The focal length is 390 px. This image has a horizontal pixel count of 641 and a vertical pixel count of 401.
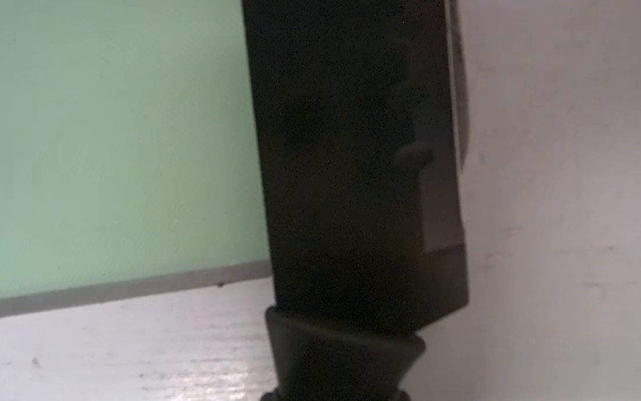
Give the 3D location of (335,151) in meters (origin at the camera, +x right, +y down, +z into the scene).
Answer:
(0.003, -0.009, 0.080)

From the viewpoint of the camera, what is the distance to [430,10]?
8.0cm

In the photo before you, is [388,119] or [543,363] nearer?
[388,119]

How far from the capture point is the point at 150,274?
105 millimetres

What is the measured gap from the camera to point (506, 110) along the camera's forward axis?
94mm

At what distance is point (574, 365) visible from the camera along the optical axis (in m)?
0.10

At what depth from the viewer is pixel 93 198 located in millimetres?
103

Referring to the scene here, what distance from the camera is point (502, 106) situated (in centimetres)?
9.4

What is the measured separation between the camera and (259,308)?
0.10 m

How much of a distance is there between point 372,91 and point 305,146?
0.057ft

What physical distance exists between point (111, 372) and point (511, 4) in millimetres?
136

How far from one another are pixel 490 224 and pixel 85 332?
0.365 feet

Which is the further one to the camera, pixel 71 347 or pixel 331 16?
pixel 71 347

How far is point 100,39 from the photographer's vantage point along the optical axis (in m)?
0.10

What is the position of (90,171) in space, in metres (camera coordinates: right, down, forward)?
(-0.059, -0.007, 0.102)

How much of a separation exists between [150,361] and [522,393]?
0.331ft

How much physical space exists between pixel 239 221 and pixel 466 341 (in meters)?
0.07

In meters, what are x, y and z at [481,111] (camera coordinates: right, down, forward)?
(0.039, -0.020, 0.094)

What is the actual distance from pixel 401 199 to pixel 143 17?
74 mm

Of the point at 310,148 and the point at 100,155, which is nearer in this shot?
the point at 310,148

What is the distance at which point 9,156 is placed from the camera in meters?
0.10
